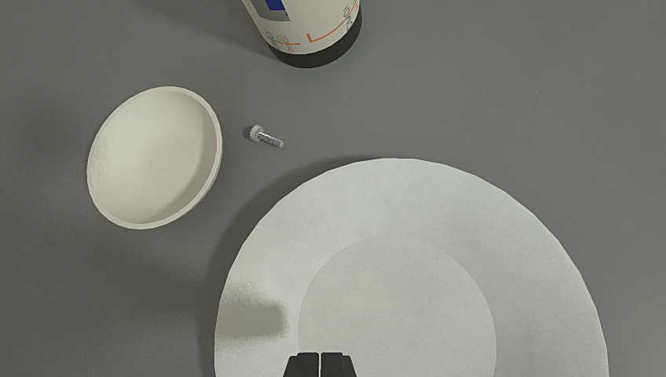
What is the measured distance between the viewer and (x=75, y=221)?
0.23m

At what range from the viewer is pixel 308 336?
0.584ft

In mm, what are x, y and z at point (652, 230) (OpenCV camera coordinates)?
(151, 20, 164)

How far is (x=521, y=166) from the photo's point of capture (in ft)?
0.60

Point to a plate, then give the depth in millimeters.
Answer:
[407, 282], 175 millimeters

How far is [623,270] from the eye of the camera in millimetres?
162

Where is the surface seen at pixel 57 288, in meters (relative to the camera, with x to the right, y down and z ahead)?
(-0.173, 0.063, 0.218)

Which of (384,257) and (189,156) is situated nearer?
(384,257)

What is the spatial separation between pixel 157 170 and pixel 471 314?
0.20 m

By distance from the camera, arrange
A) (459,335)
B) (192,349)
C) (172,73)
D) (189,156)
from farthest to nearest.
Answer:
(172,73) > (189,156) > (192,349) > (459,335)

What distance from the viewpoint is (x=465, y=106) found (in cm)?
19.6

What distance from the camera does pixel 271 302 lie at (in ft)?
0.59

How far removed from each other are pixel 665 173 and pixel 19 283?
1.234ft

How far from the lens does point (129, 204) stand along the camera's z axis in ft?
0.69

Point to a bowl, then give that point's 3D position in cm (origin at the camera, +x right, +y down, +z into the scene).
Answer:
(155, 158), at (-11.5, -2.0, 22.4)

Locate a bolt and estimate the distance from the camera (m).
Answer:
[260, 135], 0.210 m

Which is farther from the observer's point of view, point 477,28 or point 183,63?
point 183,63

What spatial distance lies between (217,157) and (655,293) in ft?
0.73

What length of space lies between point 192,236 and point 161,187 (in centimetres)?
3.8

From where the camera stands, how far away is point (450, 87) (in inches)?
7.91
